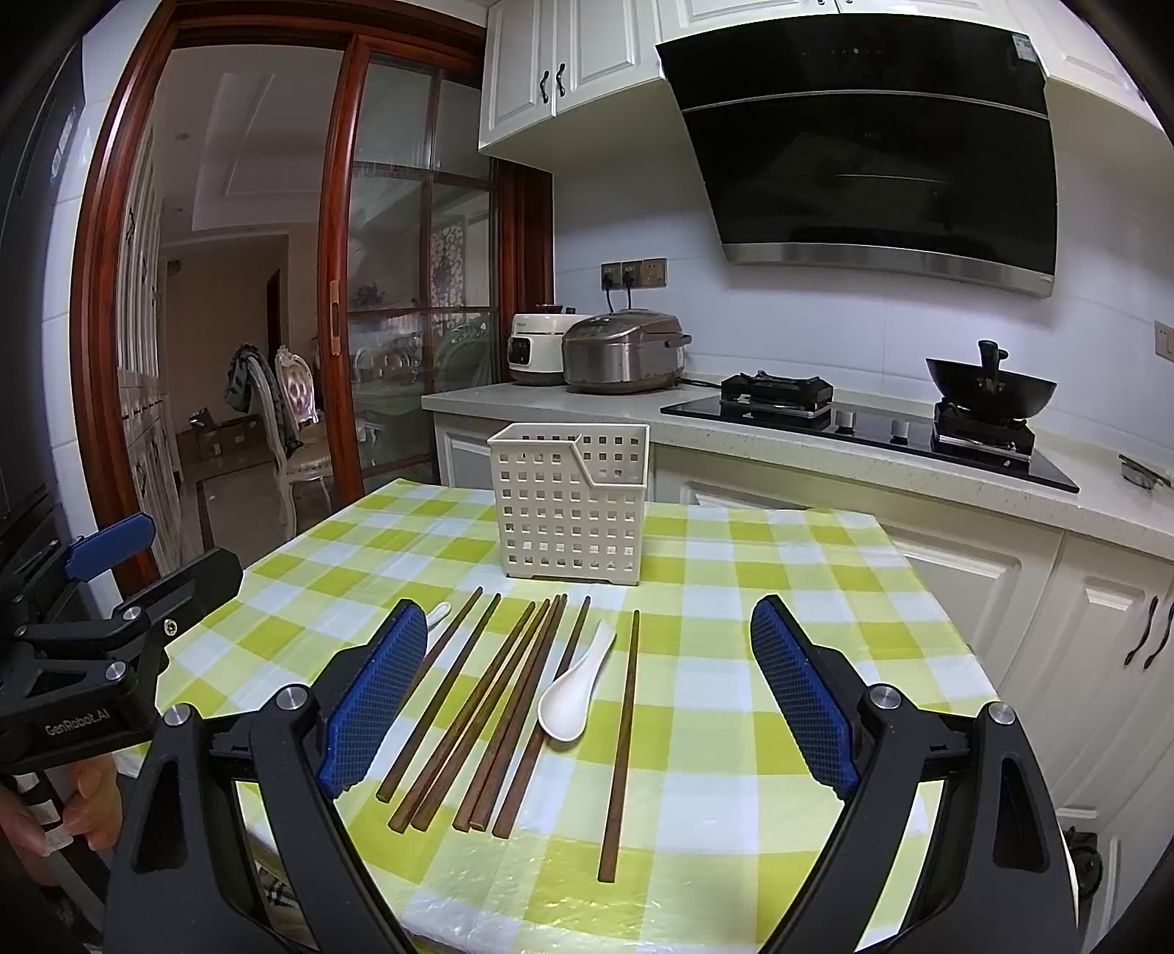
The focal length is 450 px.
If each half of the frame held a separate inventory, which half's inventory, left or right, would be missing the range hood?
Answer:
Left.
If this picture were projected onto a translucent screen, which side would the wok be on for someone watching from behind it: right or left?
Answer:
Left.
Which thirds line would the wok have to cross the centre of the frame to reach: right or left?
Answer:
Left.
